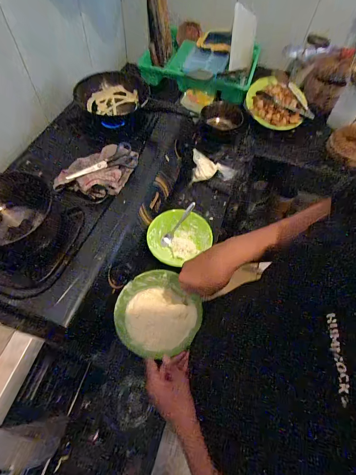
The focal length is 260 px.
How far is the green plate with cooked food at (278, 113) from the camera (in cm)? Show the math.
Opposite edges: (244, 103), (307, 103)
Actual span ≈ 21.8 cm
Apparent span = 307 − 244 = 63 px
Distance from the camera = focal length × actual span ÷ apparent span = 260 × 21.8 ÷ 63 = 90.0 cm
